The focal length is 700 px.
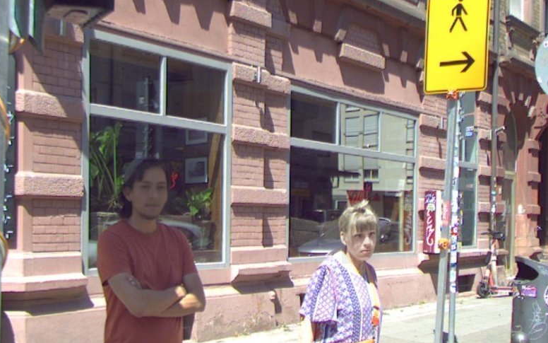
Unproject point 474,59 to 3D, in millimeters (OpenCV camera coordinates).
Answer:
(1199, -640, 4379)

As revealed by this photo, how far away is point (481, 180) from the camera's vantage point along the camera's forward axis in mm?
13624

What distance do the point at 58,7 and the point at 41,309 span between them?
14.5 feet

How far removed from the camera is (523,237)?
15.5 meters

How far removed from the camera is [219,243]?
26.1 ft

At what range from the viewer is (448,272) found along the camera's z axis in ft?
40.1

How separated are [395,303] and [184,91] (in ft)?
15.5

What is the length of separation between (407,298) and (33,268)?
6674 mm

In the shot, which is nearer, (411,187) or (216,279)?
(216,279)

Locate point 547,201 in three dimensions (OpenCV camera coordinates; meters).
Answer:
(5.96, 0.65, 15.74)

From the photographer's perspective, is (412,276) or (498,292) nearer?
(412,276)

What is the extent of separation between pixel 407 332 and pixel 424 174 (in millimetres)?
3815

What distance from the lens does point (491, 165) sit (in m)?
13.7

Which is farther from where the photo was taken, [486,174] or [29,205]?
[486,174]

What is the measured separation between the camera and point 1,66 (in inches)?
236

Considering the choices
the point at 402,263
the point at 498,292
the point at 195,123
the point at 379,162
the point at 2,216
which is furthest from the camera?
the point at 498,292

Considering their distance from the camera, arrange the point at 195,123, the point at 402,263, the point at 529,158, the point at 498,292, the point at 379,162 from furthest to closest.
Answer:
the point at 529,158, the point at 498,292, the point at 379,162, the point at 402,263, the point at 195,123

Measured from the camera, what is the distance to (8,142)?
601cm

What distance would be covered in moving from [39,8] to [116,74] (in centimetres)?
1003

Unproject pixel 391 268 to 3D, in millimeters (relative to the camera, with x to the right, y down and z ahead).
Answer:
(1816, 1459, 10975)

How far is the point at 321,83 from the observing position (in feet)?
31.8

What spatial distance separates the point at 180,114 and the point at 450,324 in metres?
4.61

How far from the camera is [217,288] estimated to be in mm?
7799
